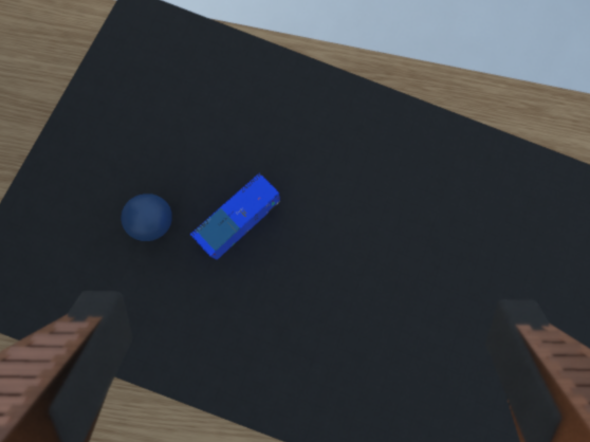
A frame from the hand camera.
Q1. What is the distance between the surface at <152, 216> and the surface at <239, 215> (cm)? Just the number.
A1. 7

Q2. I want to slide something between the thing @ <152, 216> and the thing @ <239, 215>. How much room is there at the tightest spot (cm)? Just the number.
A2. 2

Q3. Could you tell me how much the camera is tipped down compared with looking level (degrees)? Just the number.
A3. 81

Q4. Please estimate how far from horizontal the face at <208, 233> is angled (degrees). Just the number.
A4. 0

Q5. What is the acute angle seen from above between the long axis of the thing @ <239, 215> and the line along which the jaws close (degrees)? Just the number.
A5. 46

